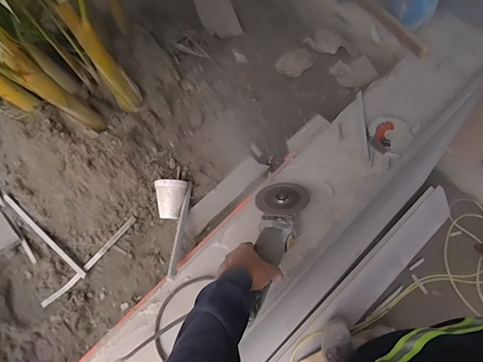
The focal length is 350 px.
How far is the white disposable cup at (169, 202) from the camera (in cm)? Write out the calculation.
Endpoints: (171, 179), (171, 219)
True size ≈ 10.1 cm
Apparent size = 219 - 179 = 40 px
Depth = focal length × true size / apparent size = 350 × 10.1 / 40 = 88.4 cm
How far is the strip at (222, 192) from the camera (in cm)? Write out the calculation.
Endpoints: (185, 230), (258, 161)
True size ≈ 25.1 cm
Apparent size = √((258 - 185)² + (230 - 161)²) = 100 px
Depth = focal length × true size / apparent size = 350 × 25.1 / 100 = 87.8 cm
